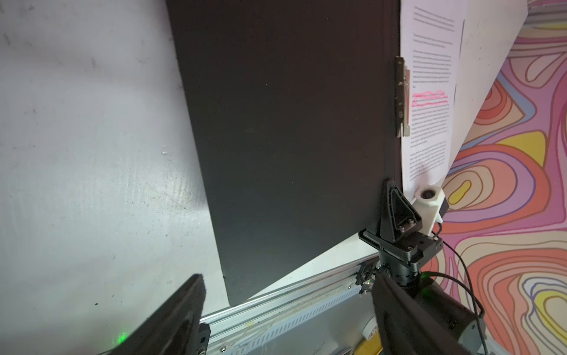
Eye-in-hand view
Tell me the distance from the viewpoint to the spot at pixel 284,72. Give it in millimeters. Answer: 173 mm.
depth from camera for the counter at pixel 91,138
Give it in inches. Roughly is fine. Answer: 6 in.
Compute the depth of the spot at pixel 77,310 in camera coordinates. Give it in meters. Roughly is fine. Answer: 0.18 m.
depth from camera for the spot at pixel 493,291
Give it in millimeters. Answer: 620 mm.
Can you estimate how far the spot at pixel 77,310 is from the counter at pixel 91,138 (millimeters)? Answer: 156 mm.
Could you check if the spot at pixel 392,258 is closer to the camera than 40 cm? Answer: Yes.
